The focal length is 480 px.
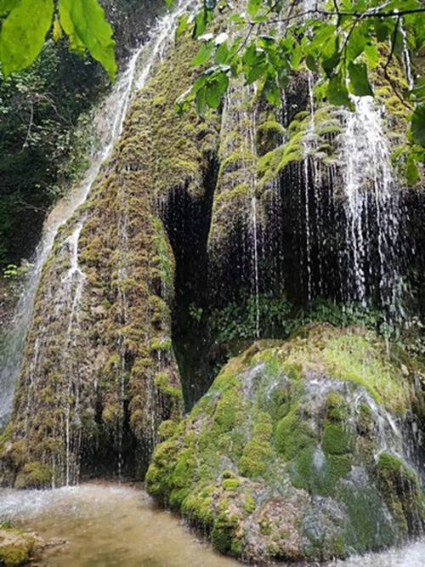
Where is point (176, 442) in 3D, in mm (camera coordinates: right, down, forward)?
(-435, 1913, 5727)

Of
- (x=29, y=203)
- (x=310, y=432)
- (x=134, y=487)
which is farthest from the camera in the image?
(x=29, y=203)

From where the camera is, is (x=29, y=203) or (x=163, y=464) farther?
(x=29, y=203)

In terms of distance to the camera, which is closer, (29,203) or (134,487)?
(134,487)

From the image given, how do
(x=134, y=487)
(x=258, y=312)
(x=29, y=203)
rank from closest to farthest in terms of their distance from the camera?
1. (x=134, y=487)
2. (x=258, y=312)
3. (x=29, y=203)

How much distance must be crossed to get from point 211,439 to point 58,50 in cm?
1329

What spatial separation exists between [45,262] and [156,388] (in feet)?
12.5

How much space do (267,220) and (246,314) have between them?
1.67 metres

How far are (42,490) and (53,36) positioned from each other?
6.40 meters

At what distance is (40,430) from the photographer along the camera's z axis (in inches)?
272

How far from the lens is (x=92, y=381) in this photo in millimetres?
7254

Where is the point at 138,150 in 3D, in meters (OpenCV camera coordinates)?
(-1.44, -2.57, 9.21)

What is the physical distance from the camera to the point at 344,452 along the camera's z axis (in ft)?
15.2

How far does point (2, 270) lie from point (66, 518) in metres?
8.50

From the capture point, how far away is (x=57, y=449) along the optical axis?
6691mm

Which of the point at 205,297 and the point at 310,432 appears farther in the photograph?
the point at 205,297

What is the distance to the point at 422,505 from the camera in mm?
4402

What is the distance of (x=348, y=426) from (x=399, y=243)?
9.64 feet

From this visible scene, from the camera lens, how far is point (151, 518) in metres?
5.00

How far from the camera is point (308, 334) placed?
6.62 metres

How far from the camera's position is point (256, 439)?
5152 mm

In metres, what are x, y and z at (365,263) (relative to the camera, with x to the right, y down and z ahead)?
(2.19, -0.28, 6.79)

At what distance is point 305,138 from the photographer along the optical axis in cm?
686
